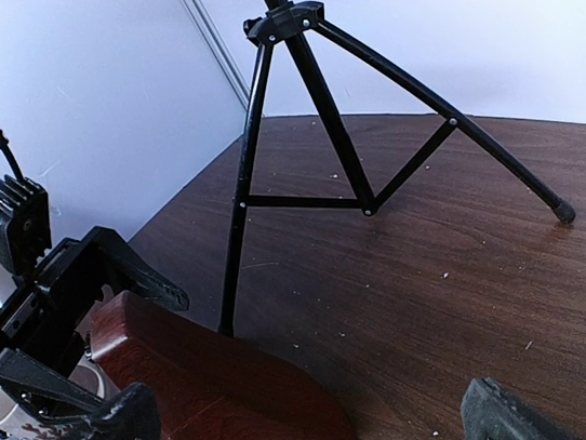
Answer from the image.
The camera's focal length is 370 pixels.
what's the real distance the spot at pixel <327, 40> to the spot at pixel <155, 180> 46.7 centimetres
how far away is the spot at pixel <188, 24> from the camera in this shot 73.8 centimetres
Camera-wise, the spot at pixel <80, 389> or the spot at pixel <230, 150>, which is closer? The spot at pixel <80, 389>
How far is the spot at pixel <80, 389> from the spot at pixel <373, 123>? 57.0 centimetres
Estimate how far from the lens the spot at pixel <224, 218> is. 58.4 centimetres
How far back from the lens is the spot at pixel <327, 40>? 59.4 centimetres
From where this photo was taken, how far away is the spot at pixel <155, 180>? 77.5 centimetres
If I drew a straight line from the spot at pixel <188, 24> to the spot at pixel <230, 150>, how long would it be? 31.8 centimetres
